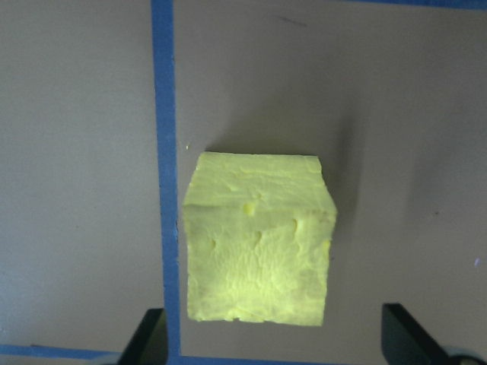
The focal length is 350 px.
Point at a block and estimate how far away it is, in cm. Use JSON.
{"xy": [259, 212], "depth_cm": 13.4}
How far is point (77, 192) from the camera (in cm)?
19.8
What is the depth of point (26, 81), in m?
0.17
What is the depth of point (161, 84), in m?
0.17
